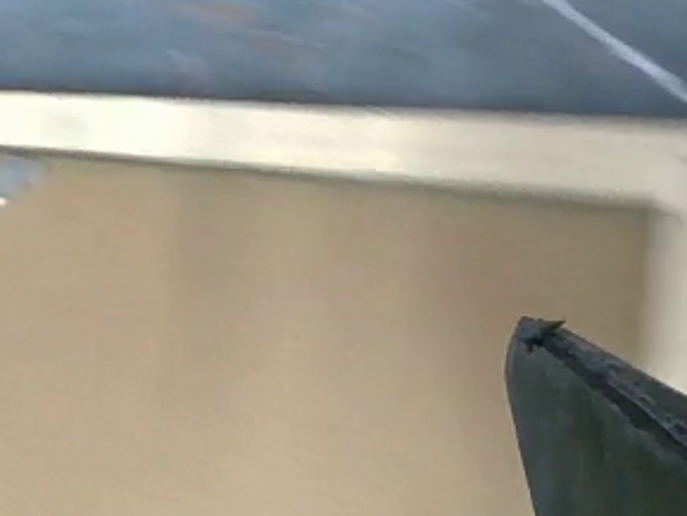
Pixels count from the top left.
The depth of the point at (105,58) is 28.3 cm.
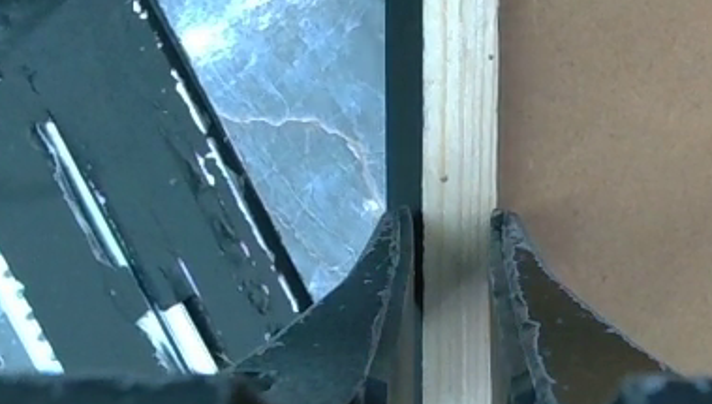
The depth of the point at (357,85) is 33.8 cm.
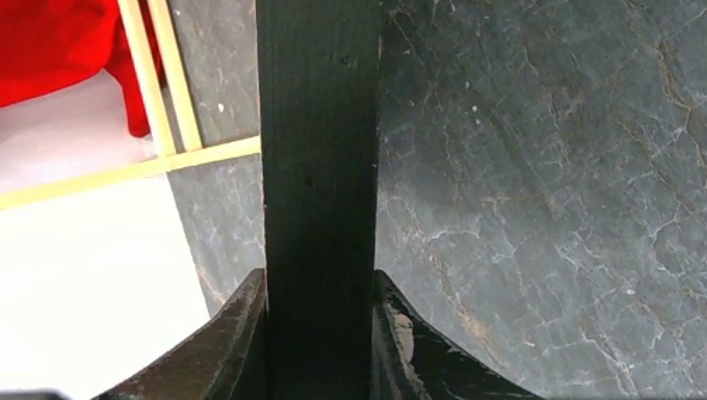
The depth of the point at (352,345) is 12.7 cm.
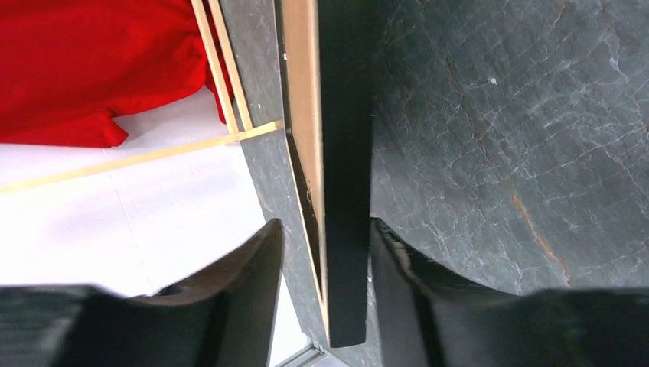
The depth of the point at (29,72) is 47.9 cm.
